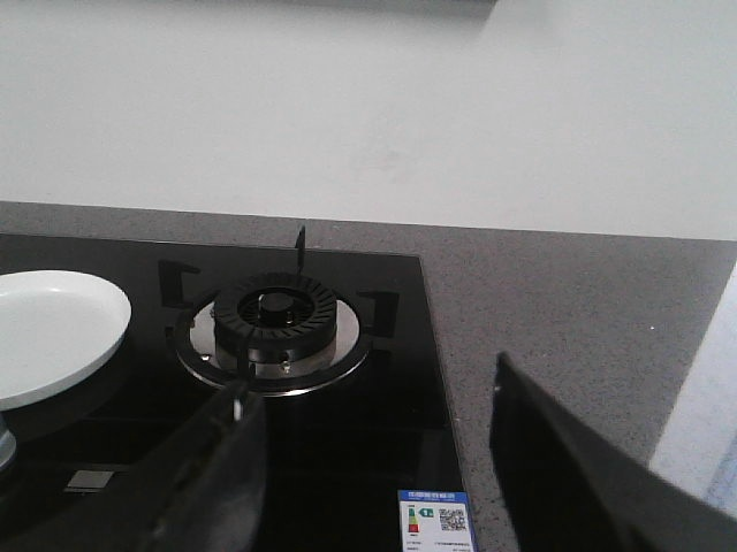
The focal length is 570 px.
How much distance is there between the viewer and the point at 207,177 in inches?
29.10

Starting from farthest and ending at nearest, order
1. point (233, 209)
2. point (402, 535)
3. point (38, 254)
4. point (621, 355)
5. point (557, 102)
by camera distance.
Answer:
point (233, 209) → point (557, 102) → point (38, 254) → point (621, 355) → point (402, 535)

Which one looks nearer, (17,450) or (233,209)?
(17,450)

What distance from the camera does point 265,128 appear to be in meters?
0.705

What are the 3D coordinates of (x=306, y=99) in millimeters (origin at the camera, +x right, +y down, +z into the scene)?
(-70, -198, 688)

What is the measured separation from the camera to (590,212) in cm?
77.5

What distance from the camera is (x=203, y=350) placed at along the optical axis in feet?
1.601

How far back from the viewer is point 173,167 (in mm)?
731

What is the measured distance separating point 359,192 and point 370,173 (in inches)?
1.21

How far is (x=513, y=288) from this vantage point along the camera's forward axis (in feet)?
2.108

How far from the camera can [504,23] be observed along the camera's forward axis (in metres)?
0.649

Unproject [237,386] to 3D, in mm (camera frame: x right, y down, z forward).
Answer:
(-24, 24, 108)

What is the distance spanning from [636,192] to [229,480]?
2.572 ft

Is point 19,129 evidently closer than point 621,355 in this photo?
No

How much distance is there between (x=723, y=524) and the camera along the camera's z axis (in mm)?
64

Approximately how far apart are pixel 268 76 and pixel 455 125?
9.23 inches

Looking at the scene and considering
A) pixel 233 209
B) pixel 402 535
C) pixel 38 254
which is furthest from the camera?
pixel 233 209

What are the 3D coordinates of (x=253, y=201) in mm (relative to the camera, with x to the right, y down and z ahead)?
(-148, -81, 758)

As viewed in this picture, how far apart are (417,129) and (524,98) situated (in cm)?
13.4

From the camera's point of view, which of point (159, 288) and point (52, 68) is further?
point (52, 68)

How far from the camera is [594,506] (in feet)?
0.225

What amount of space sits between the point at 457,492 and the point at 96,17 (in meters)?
0.616
